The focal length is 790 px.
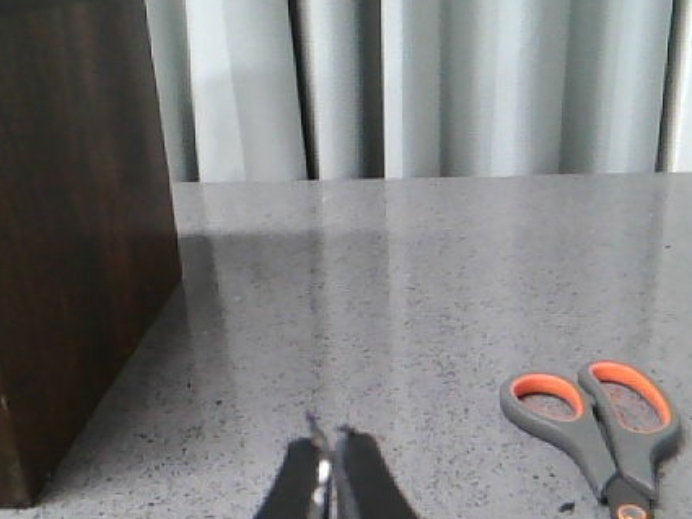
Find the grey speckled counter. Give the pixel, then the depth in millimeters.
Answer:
(455,295), 517 millimeters

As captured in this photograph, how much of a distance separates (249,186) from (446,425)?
0.44 meters

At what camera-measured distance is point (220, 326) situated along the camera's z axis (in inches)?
19.17

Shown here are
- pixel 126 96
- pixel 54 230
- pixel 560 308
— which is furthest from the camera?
pixel 560 308

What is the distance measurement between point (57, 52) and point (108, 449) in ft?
0.60

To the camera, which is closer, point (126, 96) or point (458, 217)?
point (126, 96)

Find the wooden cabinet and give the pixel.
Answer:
[49,213]

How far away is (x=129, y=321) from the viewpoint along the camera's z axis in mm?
452

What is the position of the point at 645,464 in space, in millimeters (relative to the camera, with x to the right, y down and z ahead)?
(123, 85, 331)

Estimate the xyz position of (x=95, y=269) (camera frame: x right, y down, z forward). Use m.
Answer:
(-0.127, 0.005, 0.403)

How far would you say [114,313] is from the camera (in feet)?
1.41

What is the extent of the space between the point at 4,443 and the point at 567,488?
232mm

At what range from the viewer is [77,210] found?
1.250 ft

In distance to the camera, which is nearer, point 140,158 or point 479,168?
point 140,158

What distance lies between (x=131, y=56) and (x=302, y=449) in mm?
401

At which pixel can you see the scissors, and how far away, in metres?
[614,492], 0.319 metres

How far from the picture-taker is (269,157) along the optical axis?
76.8cm

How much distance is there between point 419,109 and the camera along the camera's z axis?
74.4 centimetres

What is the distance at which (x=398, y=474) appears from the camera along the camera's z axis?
0.35 meters

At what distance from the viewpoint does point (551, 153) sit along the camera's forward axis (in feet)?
2.52

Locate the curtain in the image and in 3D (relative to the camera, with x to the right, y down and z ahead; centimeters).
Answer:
(455, 34), at (9.9, -20.4, 73.3)
